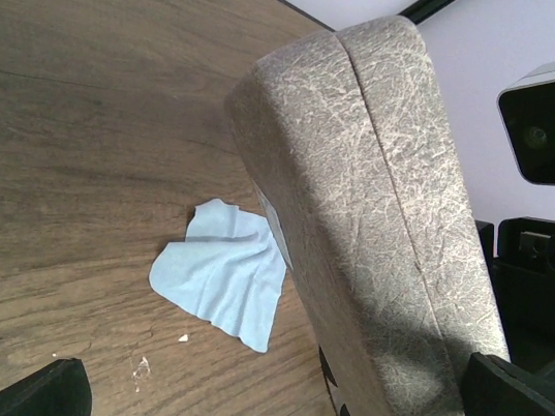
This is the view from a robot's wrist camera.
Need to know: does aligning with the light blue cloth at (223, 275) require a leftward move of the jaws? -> yes
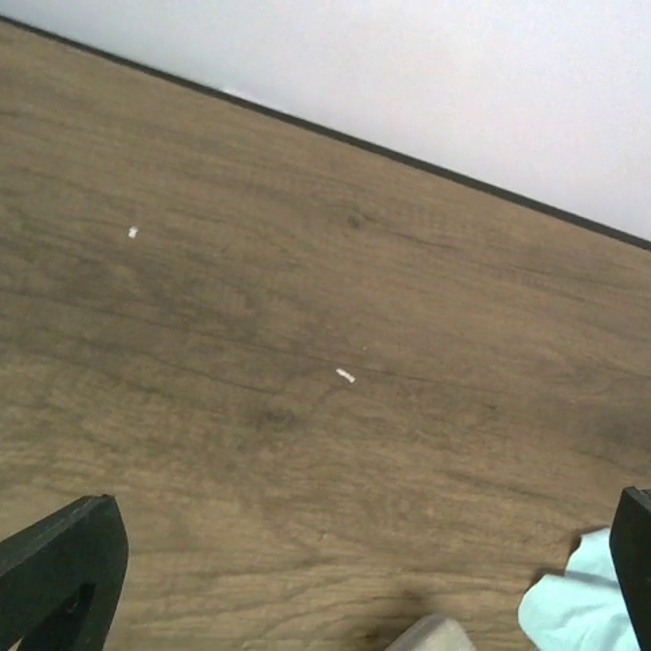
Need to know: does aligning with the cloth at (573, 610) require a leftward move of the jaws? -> no
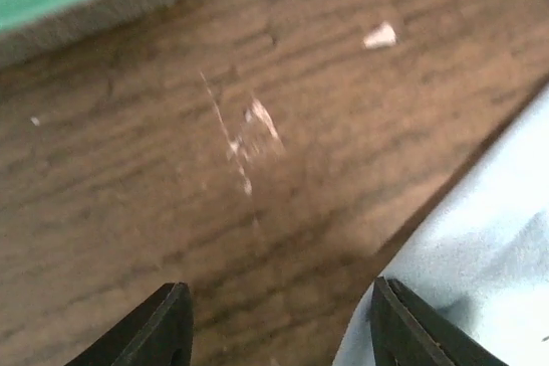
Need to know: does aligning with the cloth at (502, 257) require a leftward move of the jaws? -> no
